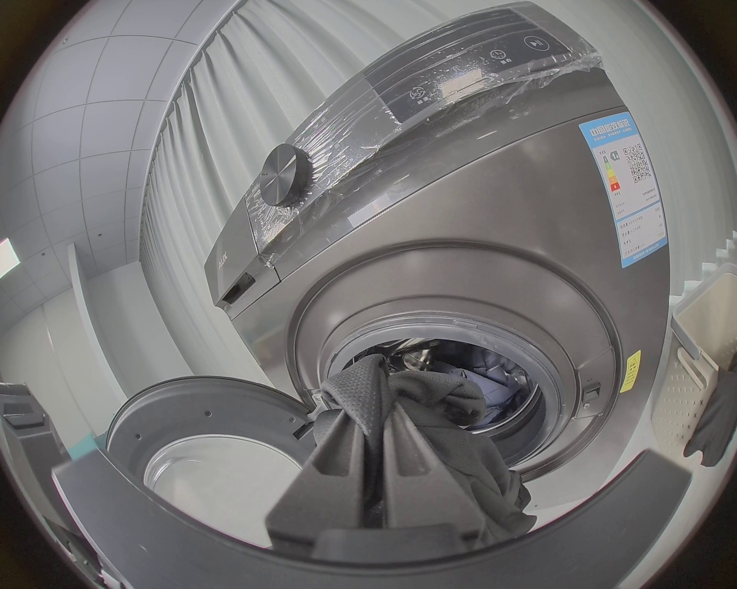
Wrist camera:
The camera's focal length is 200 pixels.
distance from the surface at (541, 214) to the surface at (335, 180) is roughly 6.1 inches
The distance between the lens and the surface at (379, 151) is 4.9 inches.
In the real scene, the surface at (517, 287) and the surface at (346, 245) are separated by 5.8 inches, point to point.
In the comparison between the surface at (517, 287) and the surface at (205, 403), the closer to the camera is the surface at (517, 287).
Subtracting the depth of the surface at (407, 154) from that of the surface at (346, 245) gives 2.0 inches.
